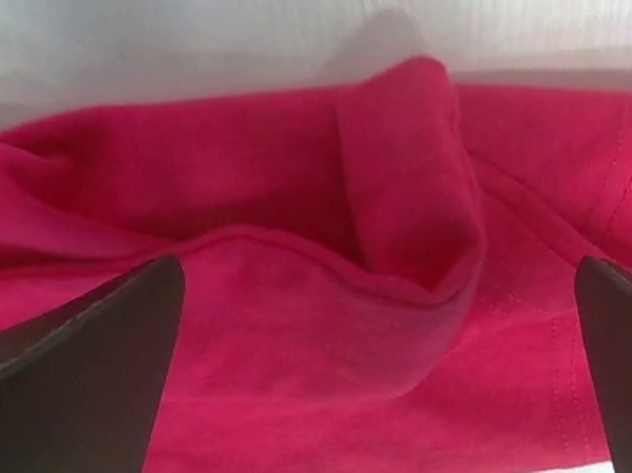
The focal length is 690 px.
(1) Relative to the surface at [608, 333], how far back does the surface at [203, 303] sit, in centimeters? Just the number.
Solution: 5.1
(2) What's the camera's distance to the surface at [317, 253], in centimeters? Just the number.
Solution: 16.8
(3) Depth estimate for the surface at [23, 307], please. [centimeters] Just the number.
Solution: 17.6
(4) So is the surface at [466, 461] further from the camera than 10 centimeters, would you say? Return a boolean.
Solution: True
